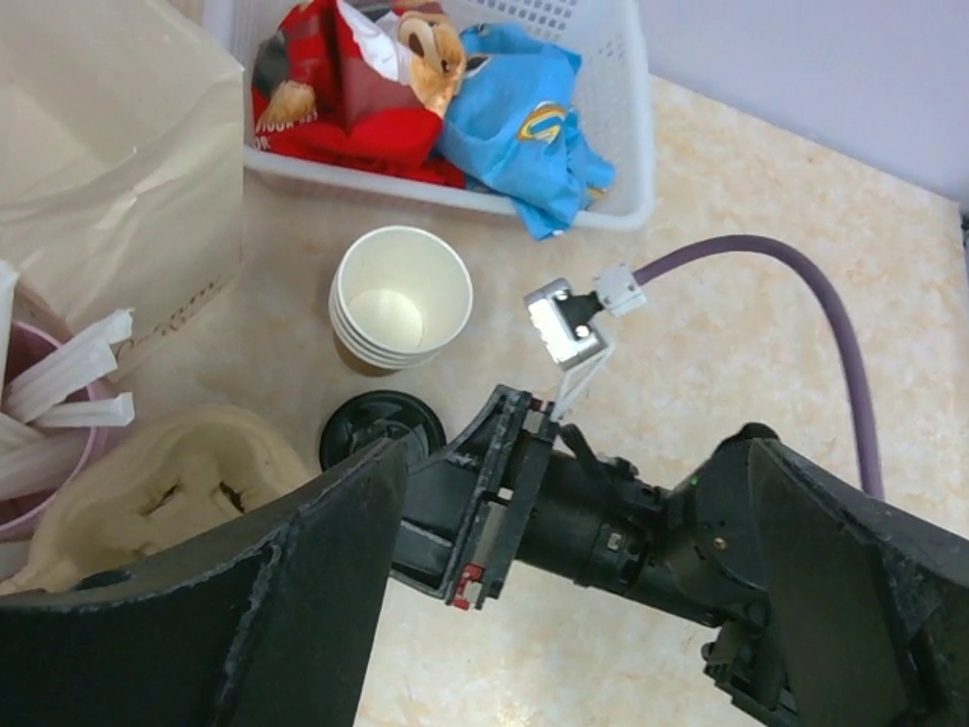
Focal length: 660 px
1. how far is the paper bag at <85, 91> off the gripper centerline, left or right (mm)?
I'd say 299 mm to the left.
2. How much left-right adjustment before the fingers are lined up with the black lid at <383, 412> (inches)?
I'd say 5.9 in to the left.
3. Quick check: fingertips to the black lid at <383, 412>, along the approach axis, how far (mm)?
216 mm forward.
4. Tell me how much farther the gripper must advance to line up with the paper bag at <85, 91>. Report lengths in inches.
11.8 in ahead.
